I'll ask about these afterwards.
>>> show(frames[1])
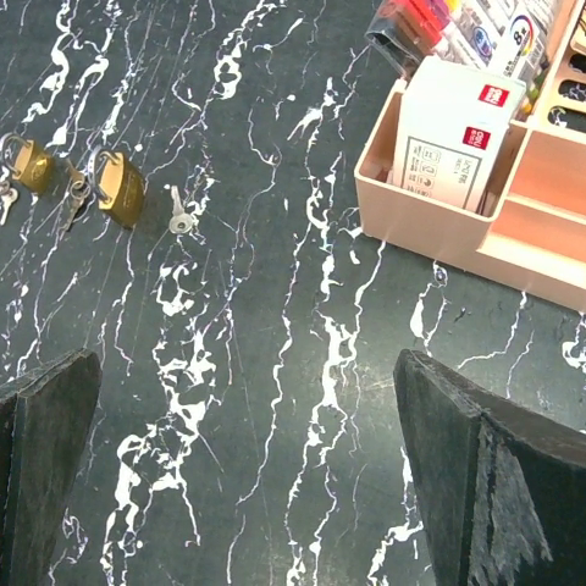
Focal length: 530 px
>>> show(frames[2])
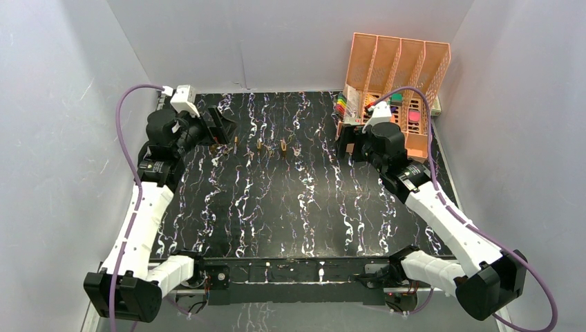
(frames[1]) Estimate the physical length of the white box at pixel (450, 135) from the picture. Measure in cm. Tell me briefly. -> 7.7 cm or so.
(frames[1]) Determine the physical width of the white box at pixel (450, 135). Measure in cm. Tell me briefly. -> About 5.4 cm, judging by the image.
